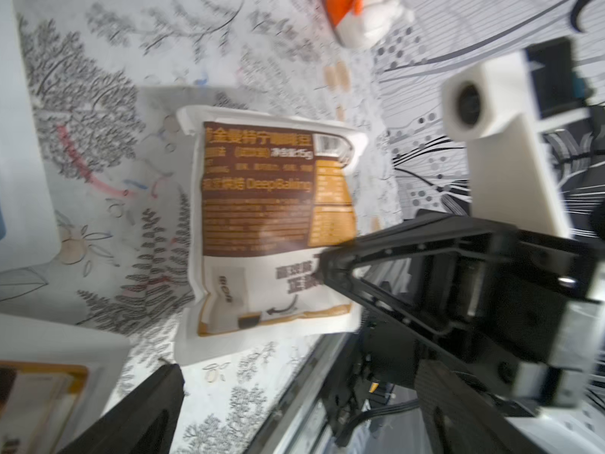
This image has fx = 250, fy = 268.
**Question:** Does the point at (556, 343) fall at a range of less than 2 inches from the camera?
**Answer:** no

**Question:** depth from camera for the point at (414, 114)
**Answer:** 19.6 inches

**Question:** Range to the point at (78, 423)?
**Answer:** 3.3 inches

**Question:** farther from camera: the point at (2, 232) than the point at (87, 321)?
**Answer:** no

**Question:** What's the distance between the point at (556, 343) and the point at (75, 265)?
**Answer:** 7.9 inches

